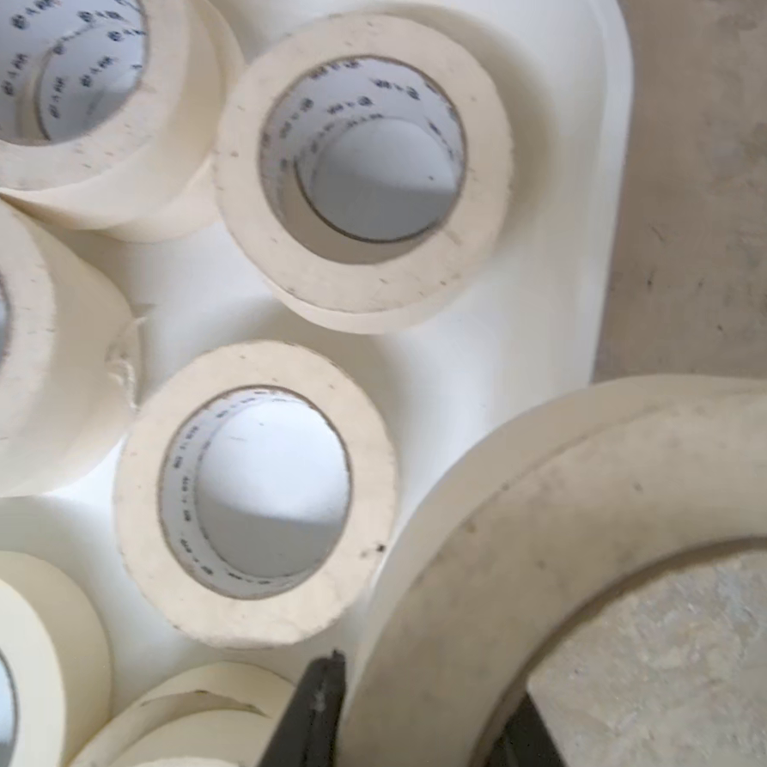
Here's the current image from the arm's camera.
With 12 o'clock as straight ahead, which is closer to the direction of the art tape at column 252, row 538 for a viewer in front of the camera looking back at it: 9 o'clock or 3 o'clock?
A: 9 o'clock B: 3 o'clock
B: 3 o'clock
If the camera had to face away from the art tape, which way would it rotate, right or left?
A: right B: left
A: right
